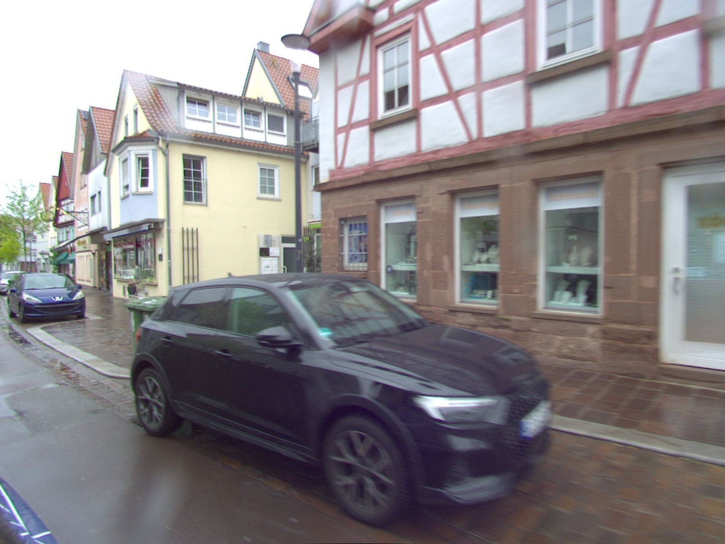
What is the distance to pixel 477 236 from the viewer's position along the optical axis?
24.5 ft

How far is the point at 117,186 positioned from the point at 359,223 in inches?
760

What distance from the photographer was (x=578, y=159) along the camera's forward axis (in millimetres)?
5697

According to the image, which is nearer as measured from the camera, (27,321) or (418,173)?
(418,173)

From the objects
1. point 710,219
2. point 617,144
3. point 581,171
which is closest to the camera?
point 710,219

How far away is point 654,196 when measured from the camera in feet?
16.6

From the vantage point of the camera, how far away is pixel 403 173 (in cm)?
760

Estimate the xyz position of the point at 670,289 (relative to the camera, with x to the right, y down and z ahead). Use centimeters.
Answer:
(349, 19, 511)

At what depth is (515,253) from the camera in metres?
6.32

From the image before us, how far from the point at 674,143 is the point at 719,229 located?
105 cm

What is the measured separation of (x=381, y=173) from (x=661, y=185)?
13.9 feet

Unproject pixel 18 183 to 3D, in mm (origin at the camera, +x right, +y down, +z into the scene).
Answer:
(-20613, -5138, 27095)

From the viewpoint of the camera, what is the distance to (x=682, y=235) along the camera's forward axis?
5031 millimetres

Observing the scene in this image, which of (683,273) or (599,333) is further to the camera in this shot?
(599,333)

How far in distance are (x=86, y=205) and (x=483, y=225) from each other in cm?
3479

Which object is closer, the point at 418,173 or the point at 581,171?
the point at 581,171

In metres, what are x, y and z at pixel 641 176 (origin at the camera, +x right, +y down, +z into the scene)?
(3.19, -1.06, 5.15)

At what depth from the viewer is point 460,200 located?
7125 millimetres

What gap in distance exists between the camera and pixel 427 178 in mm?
7281

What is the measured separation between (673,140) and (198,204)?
1821 centimetres

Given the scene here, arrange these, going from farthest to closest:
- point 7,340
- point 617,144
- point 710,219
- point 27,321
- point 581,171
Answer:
point 27,321 > point 7,340 > point 581,171 > point 617,144 > point 710,219

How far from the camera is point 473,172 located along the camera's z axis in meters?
6.75

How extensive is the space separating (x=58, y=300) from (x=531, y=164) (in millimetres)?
14226
